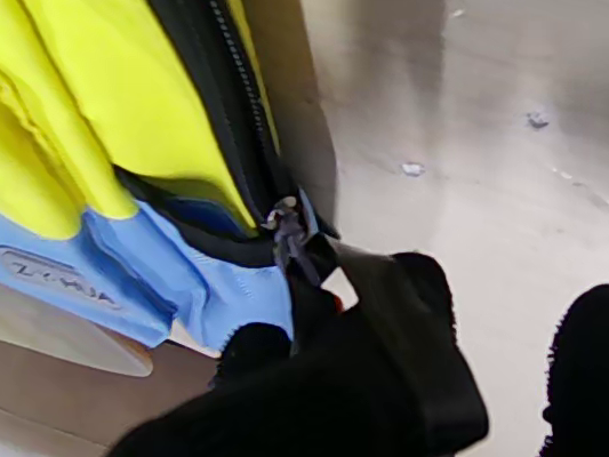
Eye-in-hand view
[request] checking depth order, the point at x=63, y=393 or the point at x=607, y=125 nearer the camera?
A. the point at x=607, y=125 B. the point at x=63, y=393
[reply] A
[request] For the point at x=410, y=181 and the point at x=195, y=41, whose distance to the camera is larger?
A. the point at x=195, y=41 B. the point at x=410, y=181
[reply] B
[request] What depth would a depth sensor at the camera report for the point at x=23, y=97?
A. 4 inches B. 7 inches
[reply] B
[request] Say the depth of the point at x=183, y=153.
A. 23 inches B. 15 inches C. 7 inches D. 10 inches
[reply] C
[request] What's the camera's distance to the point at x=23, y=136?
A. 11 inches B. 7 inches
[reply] B
